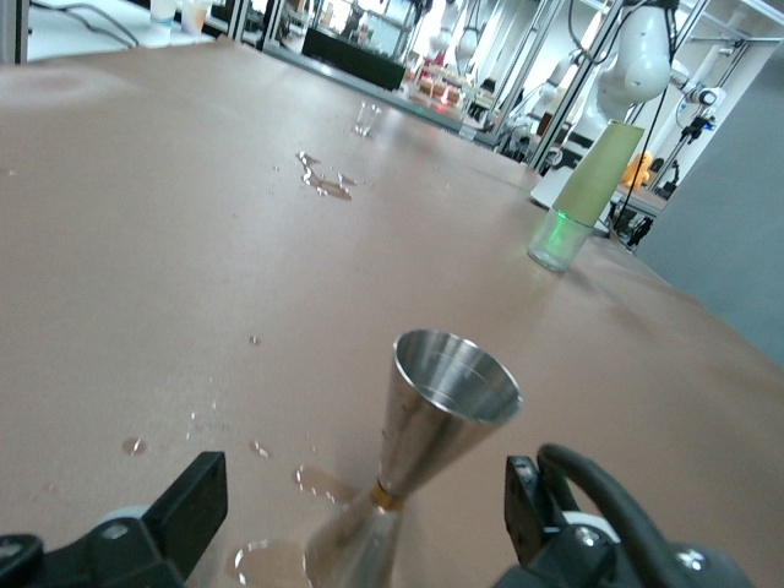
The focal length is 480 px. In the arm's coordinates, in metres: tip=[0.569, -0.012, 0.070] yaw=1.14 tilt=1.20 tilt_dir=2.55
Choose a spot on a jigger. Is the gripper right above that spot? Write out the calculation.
Jigger: pixel (428, 444)
Where the gripper would land: (365, 478)
Offset right in the picture ≈ 0.013 m
Offset up in the picture ≈ -0.001 m
Picture right, in the arm's axes = (cos(yaw), sin(yaw)) = (cos(1.14), sin(1.14)) = (0.418, 0.909)
Picture up, in the arm's axes = (-sin(yaw), cos(yaw)) = (-0.909, 0.418)
Move = offset right · picture right + offset up · picture up = 0.013 · (0.418, 0.909) + (-0.001) · (-0.909, 0.418) = (0.006, 0.011) m
New position = tip + move = (0.569, -0.012) + (0.006, 0.011) = (0.575, -0.001) m
Length of the move = √(0.006² + 0.011²) = 0.013 m
Lined up (within 0.02 m)? 0.013 < 0.02, so yes
